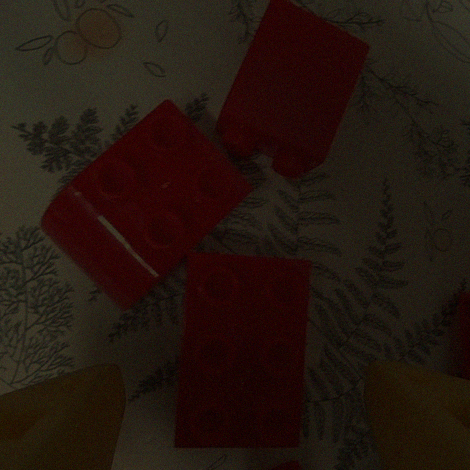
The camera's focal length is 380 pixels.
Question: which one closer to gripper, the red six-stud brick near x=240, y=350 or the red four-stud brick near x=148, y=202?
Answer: red six-stud brick

